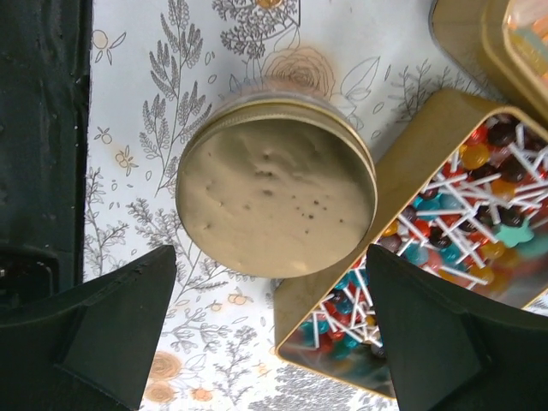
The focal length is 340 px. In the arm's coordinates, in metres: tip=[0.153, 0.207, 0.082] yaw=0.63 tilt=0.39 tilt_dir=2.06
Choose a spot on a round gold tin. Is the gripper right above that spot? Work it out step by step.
Round gold tin: at (276, 194)
Going straight down, the gripper lands at: (271, 250)
Error right in the image ≈ 0.003 m
Error up in the image ≈ 0.029 m
Image right, in the arm's axes = (cos(yaw), sin(yaw)) = (cos(0.63), sin(0.63)) = (0.808, 0.589)
Image up, in the arm's axes = (-sin(yaw), cos(yaw)) = (-0.589, 0.808)
Move = error right × image right + error up × image up = 0.003 × (0.808, 0.589) + 0.029 × (-0.589, 0.808) = (-0.015, 0.025) m
New position = tip + move = (0.153, 0.207) + (-0.015, 0.025) = (0.138, 0.232) m
Length of the move = √((-0.015)² + 0.025²) = 0.029 m
Lined up (within 0.02 m)? 0.029 ≥ 0.02, so no
